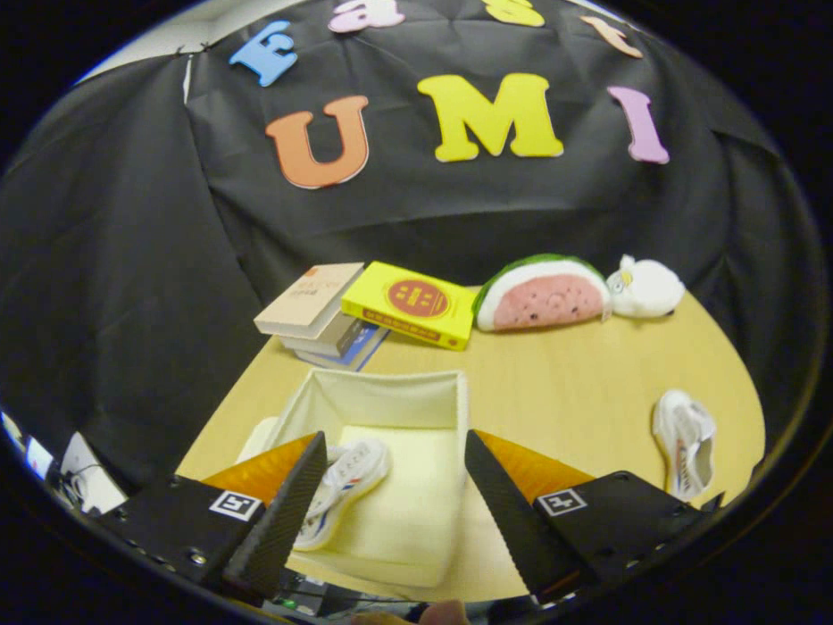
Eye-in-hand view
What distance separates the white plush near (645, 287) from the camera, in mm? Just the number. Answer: 454
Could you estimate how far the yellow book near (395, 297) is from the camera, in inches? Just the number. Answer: 23.2
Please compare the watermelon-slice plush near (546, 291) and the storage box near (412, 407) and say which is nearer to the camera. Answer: storage box
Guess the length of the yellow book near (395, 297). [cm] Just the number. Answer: 26.6
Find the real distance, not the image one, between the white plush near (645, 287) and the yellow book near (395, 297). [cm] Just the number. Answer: 56.3
